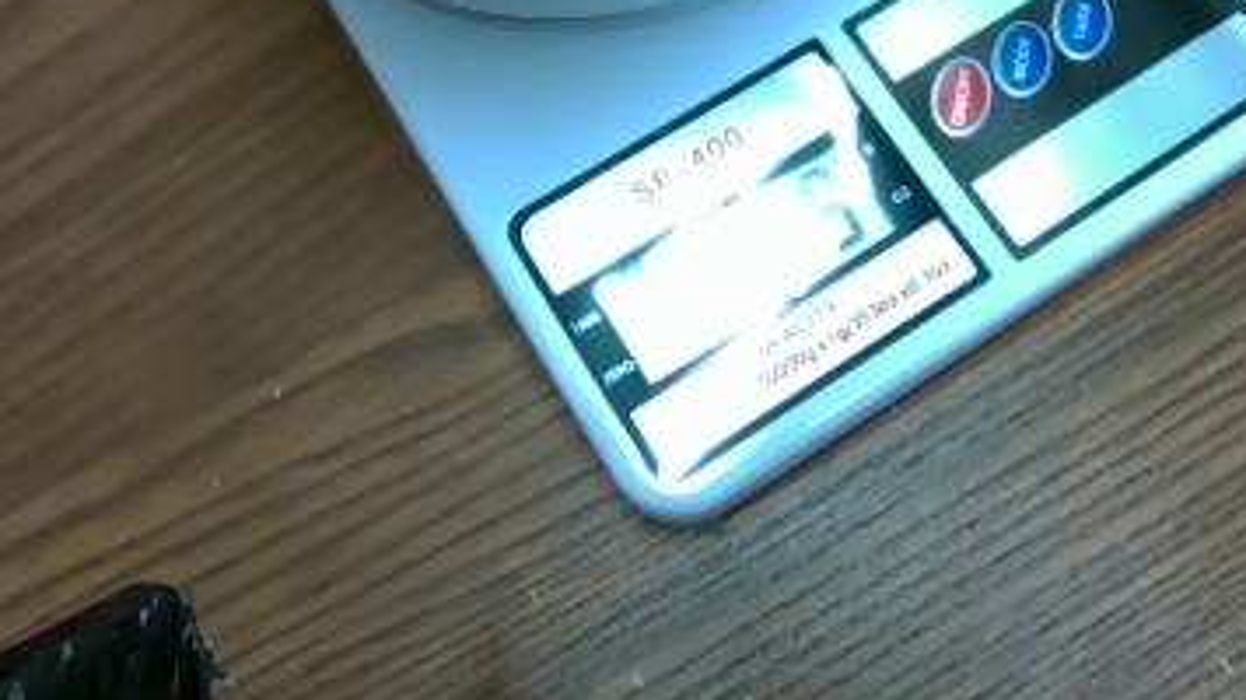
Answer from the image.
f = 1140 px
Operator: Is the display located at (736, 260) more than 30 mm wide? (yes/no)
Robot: Yes.
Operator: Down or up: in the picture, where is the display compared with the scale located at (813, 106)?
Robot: Down.
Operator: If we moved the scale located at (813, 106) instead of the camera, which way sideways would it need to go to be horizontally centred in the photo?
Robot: Left.
